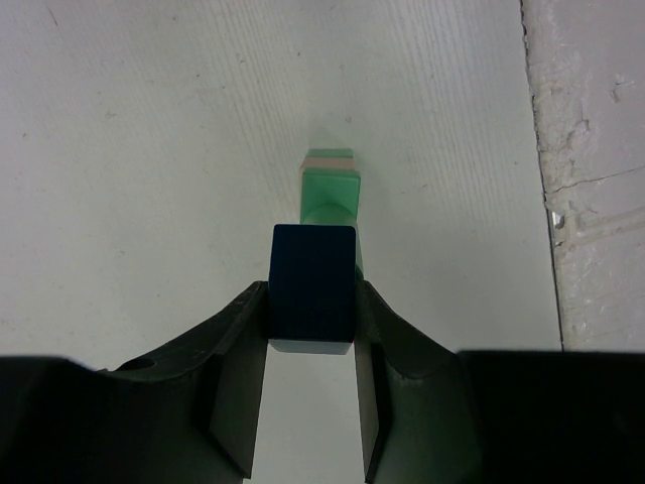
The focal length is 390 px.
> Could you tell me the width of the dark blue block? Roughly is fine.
approximately 30 millimetres
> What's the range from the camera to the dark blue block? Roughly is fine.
approximately 140 millimetres
